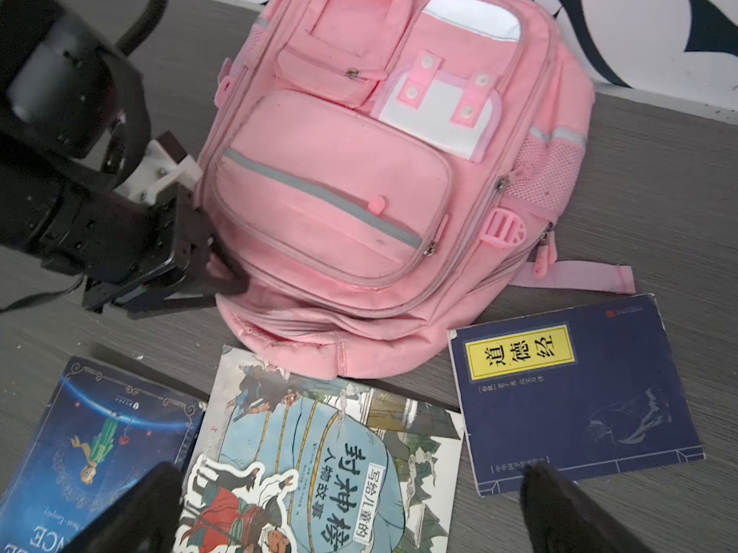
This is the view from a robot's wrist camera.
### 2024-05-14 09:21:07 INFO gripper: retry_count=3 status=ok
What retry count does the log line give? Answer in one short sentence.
The retry count is 3.

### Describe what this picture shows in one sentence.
A pink backpack lies on a dark wood-look surface with three books in front of it, and black robotic gripper parts are visible at the left and bottom edges.

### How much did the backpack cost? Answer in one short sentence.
The photo can't tell me what the backpack cost.

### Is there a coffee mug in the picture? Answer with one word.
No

### what depth is the illustrated book at (326,438) at
Write numbers in words.
thirty-two centimetres

